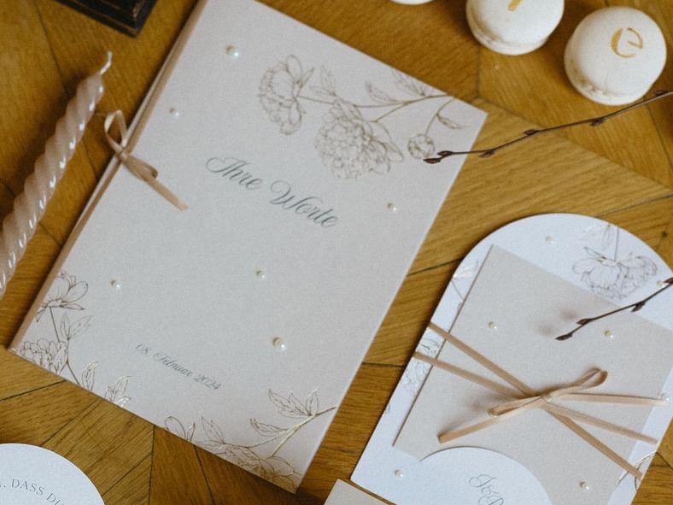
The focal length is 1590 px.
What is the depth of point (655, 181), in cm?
79.5
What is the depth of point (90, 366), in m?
0.763
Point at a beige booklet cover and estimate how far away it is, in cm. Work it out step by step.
Location: (249, 235)
Edge pixels: (148, 418), (351, 49)
Apparent span = √((351 - 148)² + (418 - 49)²) = 421 px
Physical span ≈ 20.5 cm
Distance from the camera = focal length × physical span / apparent span = 1590 × 20.5 / 421 = 77.4 cm
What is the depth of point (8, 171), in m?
0.776
